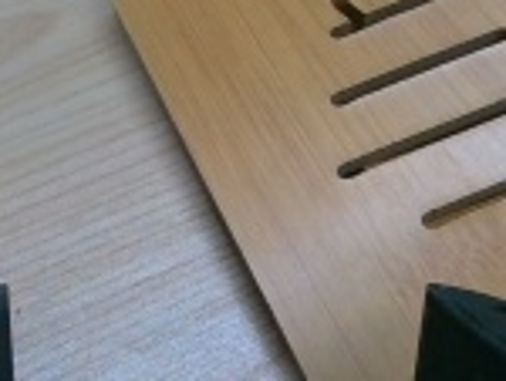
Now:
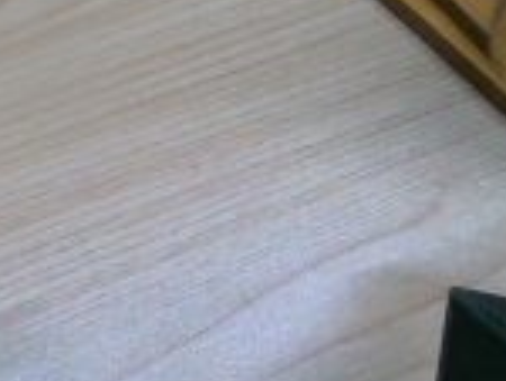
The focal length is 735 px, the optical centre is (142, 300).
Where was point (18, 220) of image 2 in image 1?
out of view
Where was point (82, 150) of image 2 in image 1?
out of view
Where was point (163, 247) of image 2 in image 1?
out of view
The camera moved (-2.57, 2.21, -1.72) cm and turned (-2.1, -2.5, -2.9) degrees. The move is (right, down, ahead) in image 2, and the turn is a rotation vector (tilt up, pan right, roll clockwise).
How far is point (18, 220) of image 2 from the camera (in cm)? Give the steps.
Same point in image 1: out of view, so can't triangulate
Estimated depth ≈ 13.3 cm
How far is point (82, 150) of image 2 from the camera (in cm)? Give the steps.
Same point in image 1: out of view, so can't triangulate
Estimated depth ≈ 14.1 cm
